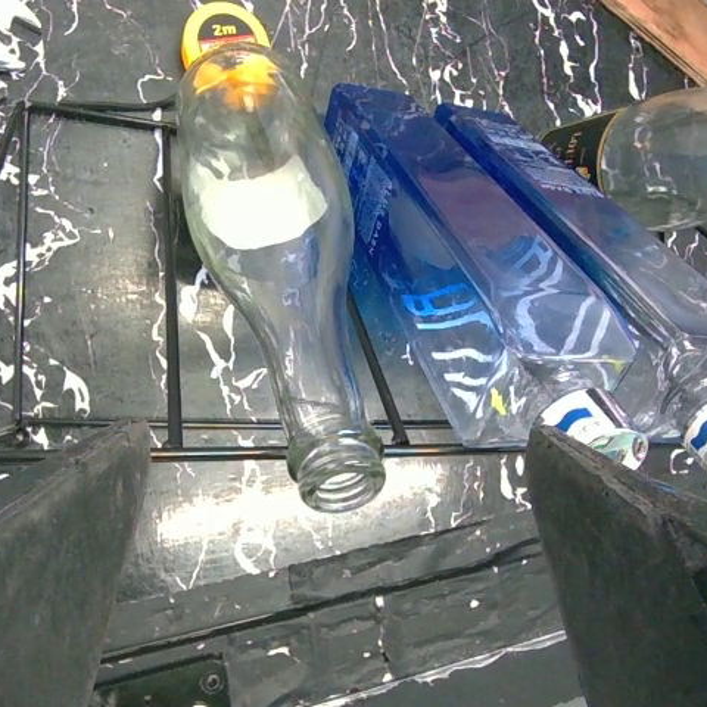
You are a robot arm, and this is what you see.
[request] How far should the end effector advance along its axis to be level with the wine bottle near <706, 150>?
[reply] 22.1 cm
[request] How far must the fingertips go to be at the laid bottle near <519, 338>?
[reply] 10.6 cm
[request] Q: lateral offset of the wine bottle near <706, 150> from the end effector's fingertips.
[reply] right by 19.6 cm
